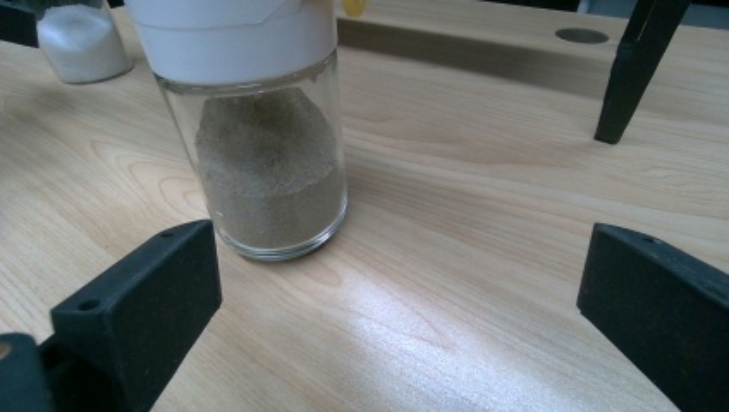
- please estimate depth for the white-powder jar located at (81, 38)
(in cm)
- 28.1 centimetres.
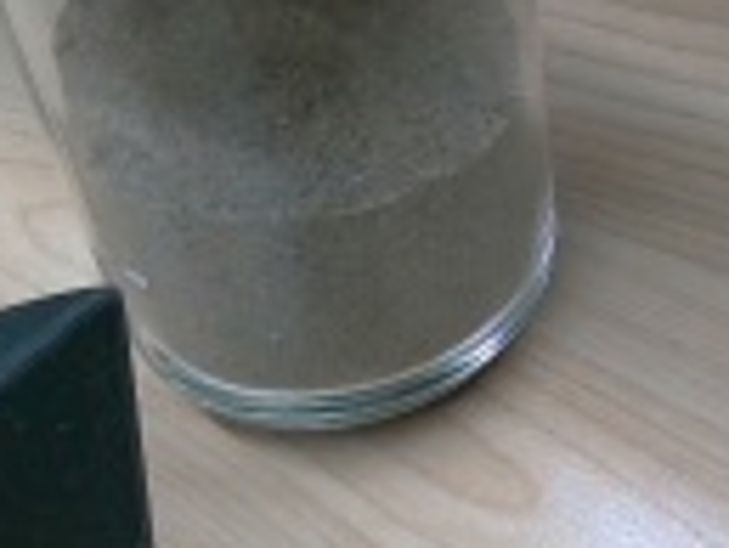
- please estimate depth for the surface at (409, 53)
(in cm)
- 12.8 centimetres.
